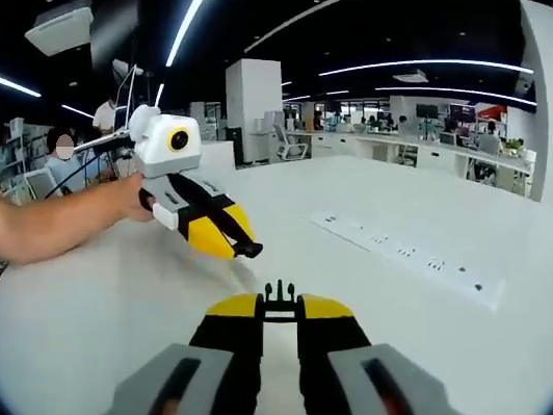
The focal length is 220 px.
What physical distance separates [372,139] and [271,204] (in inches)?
91.66

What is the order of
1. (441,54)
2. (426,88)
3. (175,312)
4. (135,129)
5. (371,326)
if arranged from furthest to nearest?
(426,88)
(441,54)
(135,129)
(175,312)
(371,326)

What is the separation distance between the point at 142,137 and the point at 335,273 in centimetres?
26.1

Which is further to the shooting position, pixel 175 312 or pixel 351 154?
pixel 351 154

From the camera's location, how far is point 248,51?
371.5 centimetres

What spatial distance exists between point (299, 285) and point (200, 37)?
4.327 meters

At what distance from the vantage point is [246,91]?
4.207 meters

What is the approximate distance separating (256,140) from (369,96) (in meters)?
2.883

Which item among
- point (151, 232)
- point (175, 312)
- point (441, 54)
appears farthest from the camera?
point (441, 54)

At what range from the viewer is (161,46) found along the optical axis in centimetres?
273.4

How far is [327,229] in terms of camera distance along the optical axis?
0.302 meters

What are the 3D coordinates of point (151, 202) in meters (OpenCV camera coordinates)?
(-0.135, -0.005, 0.209)

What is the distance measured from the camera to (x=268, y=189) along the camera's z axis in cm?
49.9

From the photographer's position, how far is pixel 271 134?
3.782m

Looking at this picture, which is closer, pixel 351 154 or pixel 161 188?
pixel 161 188

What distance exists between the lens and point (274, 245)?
270mm

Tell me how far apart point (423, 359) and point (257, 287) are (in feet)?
0.523

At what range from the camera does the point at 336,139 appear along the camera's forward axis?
8.477 ft

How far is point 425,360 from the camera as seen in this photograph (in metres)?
0.097

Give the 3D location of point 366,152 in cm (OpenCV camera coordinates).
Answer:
(110.8, -67.4, 247.9)

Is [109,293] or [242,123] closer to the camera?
[109,293]

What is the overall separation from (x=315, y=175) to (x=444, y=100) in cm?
523.1

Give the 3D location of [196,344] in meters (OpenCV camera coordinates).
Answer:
(-0.029, 0.050, 0.064)
